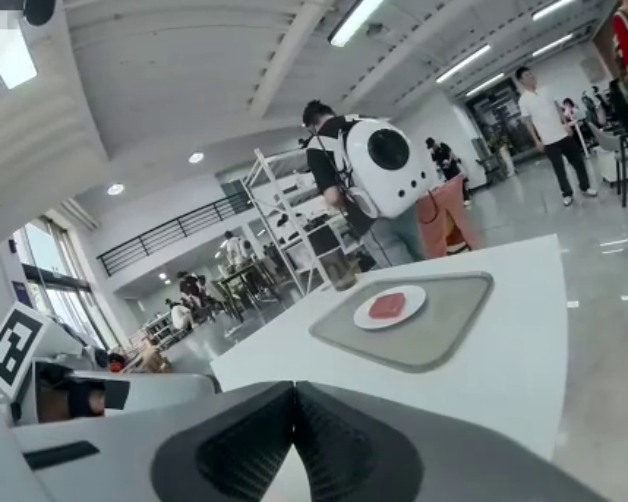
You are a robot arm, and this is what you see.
The point at (299,190) sits 7.4ft from the camera.
The distance from the camera to the point at (359,81) is 10.9ft.
The point at (340,87) lies at roughly 10.8ft from the camera.
Measured from the camera, the closer of the point at (170,359) and the point at (210,85) is the point at (210,85).
